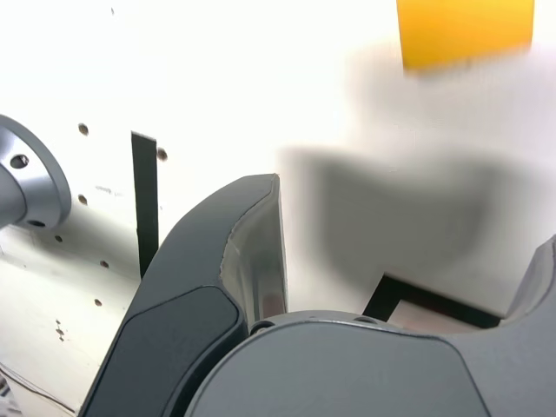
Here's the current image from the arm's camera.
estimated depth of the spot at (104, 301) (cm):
35
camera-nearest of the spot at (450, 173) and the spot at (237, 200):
spot at (237, 200)
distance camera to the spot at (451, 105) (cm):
16
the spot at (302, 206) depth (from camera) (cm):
22
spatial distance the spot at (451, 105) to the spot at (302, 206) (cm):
10
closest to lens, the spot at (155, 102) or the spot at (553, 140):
spot at (553, 140)
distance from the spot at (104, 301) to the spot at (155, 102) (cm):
24
